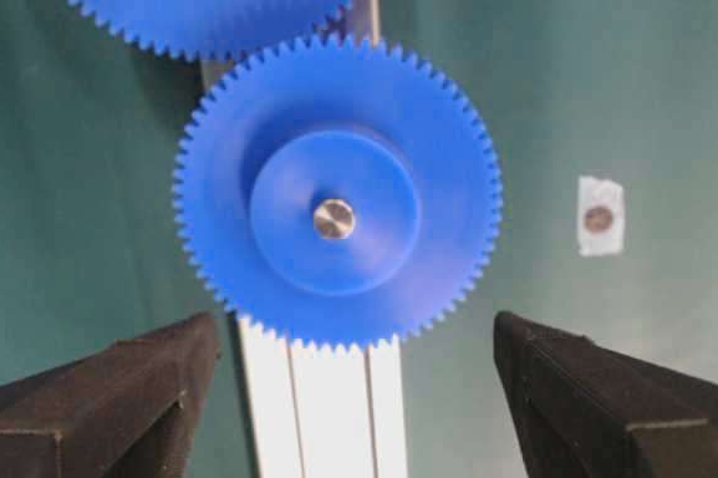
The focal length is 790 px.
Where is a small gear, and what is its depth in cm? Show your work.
Location: (337, 204)
Endpoints: (175, 177), (501, 206)
Size in the image = √((501 - 175)² + (206 - 177)²) = 327 px
Real size ≈ 10.1 cm
Distance = focal length × real size / size in the image = 790 × 10.1 / 327 = 24.4 cm
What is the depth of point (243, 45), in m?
0.24
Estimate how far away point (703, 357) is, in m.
0.34
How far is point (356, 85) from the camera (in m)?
0.23
